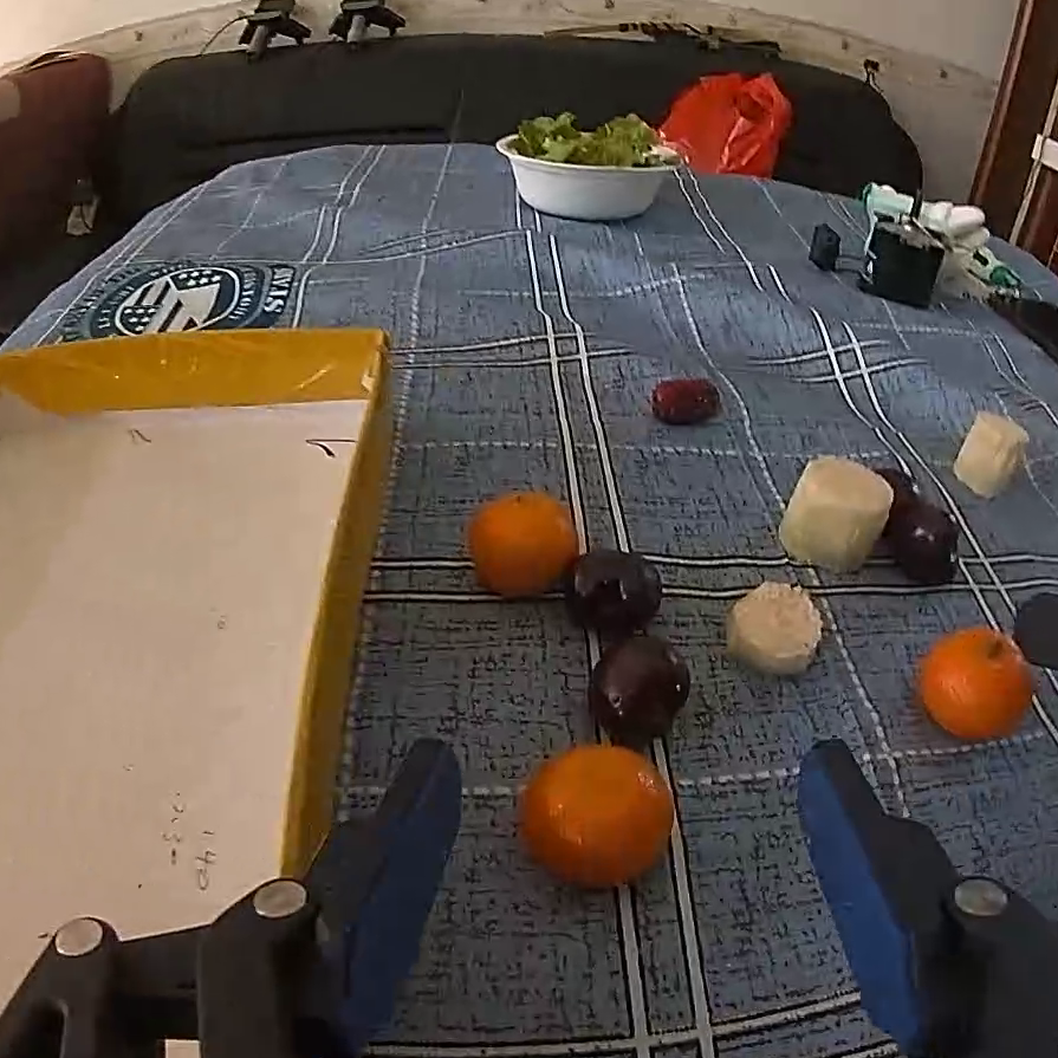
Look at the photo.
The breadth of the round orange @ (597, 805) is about 36mm.
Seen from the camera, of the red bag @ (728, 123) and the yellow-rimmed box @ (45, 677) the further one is the red bag.
